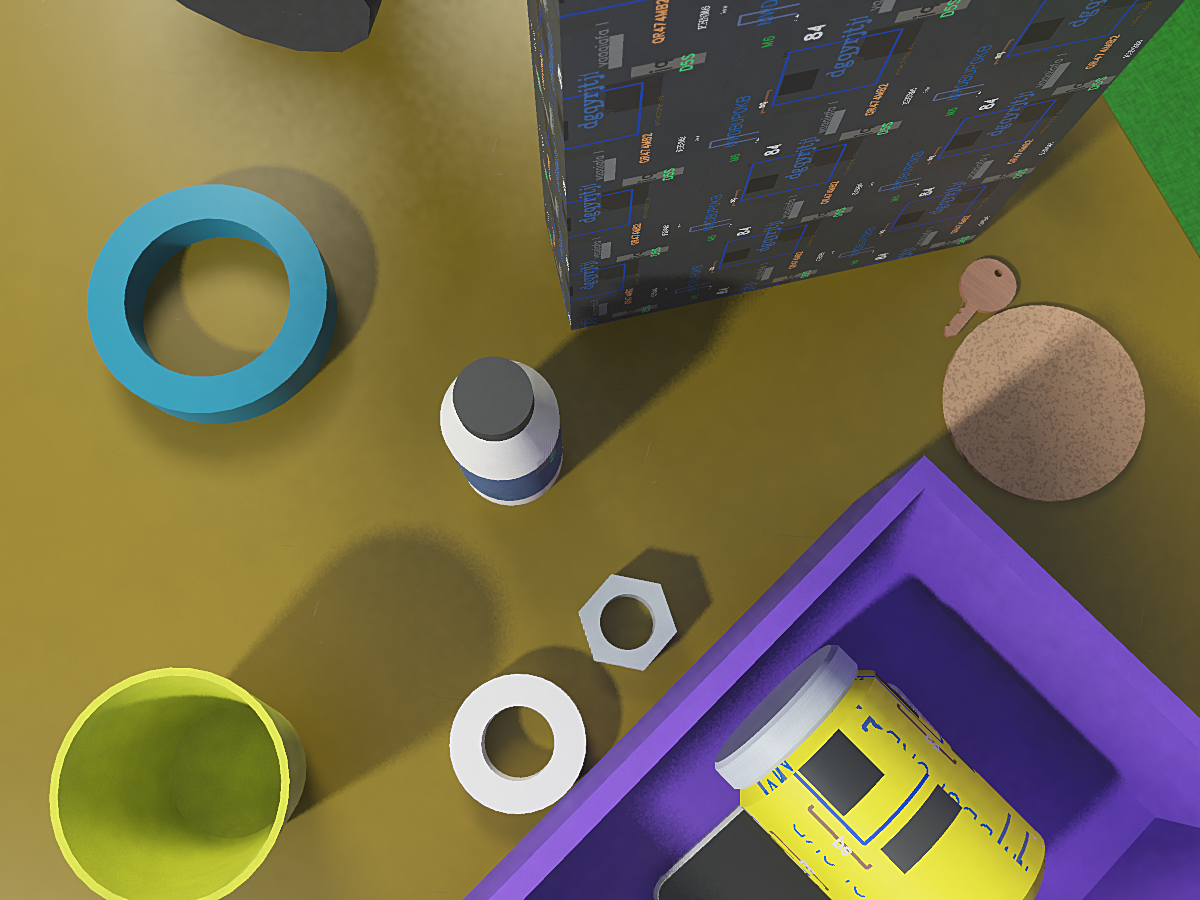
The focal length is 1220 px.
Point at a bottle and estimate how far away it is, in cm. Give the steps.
Location: (503, 430)
Opposite edges: (443, 436), (559, 425)
Span in the image = sqrt((559 - 443)**2 + (436 - 425)**2) = 117 px
Physical span ~ 4.6 cm
Depth = focal length * physical span / span in the image = 1220 * 4.6 / 117 = 48.0 cm
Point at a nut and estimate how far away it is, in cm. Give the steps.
Location: (642, 594)
Opposite edges: (579, 612), (675, 632)
Span in the image = sqrt((675 - 579)**2 + (632 - 612)**2) = 98 px
Physical span ~ 4.3 cm
Depth = focal length * physical span / span in the image = 1220 * 4.3 / 98 = 53.5 cm
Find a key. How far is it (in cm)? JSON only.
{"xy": [982, 291], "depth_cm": 58.9}
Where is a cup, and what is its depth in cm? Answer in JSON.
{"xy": [174, 787], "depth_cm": 54.1}
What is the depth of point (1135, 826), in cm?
54.4
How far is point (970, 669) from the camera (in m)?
0.556
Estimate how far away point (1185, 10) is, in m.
1.397
